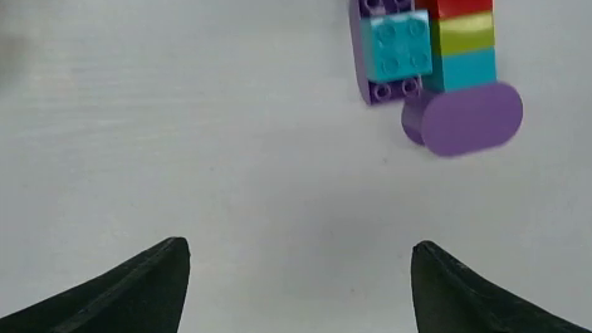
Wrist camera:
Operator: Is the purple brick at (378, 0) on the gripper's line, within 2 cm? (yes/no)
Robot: no
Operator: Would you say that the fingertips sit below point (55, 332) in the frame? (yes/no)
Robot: no
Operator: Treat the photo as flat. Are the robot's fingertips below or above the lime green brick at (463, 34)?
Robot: below
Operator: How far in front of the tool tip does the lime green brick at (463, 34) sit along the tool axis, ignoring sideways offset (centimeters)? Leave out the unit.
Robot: 15.0
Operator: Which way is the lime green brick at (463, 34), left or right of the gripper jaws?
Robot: right
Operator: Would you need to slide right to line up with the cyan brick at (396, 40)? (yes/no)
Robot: yes
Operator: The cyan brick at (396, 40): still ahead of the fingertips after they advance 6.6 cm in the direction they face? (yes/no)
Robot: yes
